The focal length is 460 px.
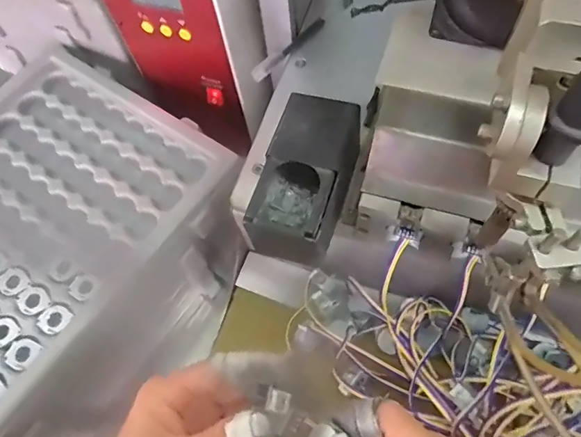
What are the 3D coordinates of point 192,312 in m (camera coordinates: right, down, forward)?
(-0.113, 0.109, 0.528)

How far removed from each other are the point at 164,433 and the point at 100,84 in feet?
1.322

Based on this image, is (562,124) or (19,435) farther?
(19,435)

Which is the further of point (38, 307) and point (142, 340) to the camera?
point (142, 340)

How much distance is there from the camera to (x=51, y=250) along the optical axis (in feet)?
1.383

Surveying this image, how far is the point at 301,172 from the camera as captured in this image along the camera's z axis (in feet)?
1.233

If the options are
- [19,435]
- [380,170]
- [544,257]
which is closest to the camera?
[544,257]

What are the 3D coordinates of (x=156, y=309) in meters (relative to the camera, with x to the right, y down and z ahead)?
(-0.131, 0.089, 0.446)

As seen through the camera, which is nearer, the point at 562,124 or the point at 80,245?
the point at 562,124

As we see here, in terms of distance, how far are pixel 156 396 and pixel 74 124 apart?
0.355 m

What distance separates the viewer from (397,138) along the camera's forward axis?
0.981 feet

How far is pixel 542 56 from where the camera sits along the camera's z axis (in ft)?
0.595

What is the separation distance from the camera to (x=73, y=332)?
14.91 inches

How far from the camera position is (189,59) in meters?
0.454

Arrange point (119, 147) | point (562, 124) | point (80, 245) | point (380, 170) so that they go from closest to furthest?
point (562, 124)
point (380, 170)
point (80, 245)
point (119, 147)

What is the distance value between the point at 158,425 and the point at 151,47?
0.353 m

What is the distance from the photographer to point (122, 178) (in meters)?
0.453

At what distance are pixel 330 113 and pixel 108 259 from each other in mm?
238

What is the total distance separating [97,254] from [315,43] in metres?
0.292

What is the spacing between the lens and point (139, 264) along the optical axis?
40.3cm

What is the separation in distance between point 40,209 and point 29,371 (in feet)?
0.521

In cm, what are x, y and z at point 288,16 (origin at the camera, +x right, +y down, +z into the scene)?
(-0.2, -18.8, 42.5)

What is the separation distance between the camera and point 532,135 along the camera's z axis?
6.85 inches
